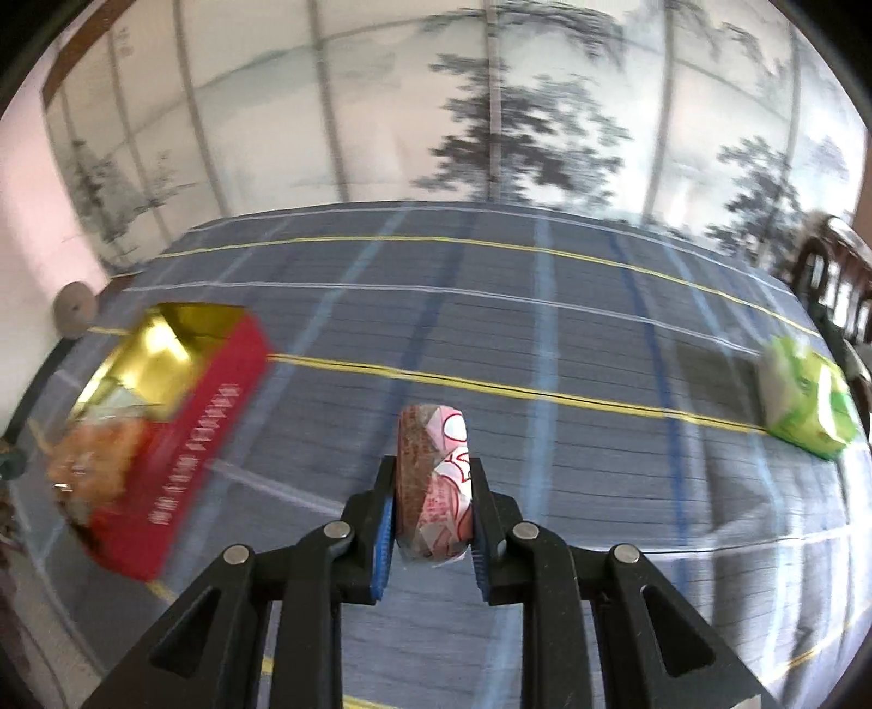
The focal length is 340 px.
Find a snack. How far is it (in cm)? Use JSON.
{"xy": [434, 486], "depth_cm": 9.4}
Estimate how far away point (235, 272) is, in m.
0.39
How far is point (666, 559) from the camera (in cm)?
13.9
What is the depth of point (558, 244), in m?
0.37
